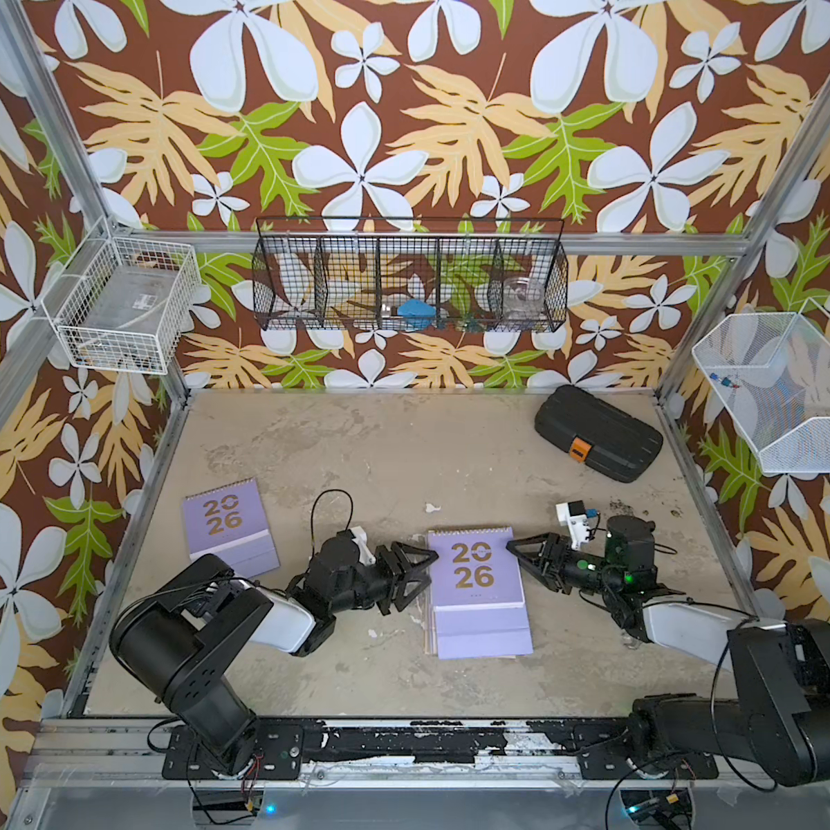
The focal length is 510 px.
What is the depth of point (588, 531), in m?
0.839
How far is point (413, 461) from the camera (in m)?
1.107
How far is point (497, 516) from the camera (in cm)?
101.8
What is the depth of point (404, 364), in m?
1.218
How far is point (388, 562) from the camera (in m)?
0.780
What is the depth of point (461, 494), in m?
1.059
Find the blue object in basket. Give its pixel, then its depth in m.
(418, 316), 0.945 m
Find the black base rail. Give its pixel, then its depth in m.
(602, 748), 0.756 m
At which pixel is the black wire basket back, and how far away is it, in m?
(346, 274), 1.009 m
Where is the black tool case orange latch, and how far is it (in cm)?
(615, 443), 106.1 cm
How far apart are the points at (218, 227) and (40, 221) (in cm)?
27.6
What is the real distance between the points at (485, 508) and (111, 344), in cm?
73.1
